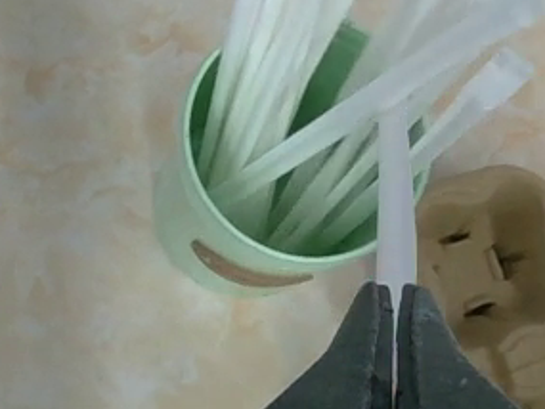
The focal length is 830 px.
The camera sees the spot at (480, 216) at a depth of 46.3 centimeters.
In camera coordinates, the spot at (532, 100) has a depth of 54.3 centimeters.
Between the spot at (400, 299) and the spot at (85, 146), the nearer to the camera turns out to be the spot at (400, 299).
In the real scene, the spot at (176, 85) and the spot at (480, 216) are separated by 19.3 centimeters, point to point.
